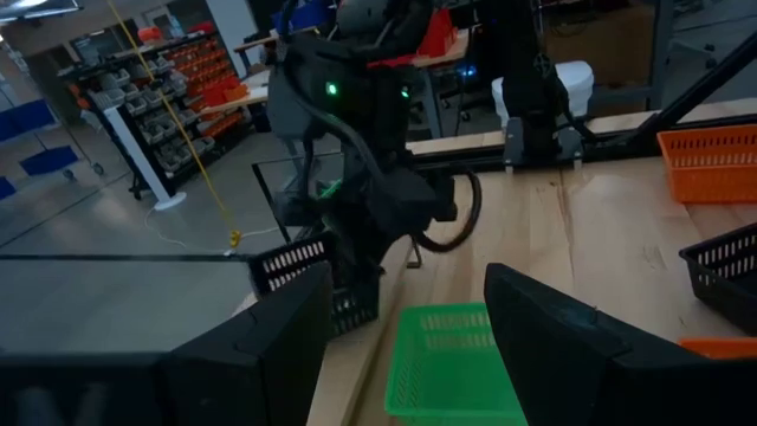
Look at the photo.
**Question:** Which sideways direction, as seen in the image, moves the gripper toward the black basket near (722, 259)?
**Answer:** right

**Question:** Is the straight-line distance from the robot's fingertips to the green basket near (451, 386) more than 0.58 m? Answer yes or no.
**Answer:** no

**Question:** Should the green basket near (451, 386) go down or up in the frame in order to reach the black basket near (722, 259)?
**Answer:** up

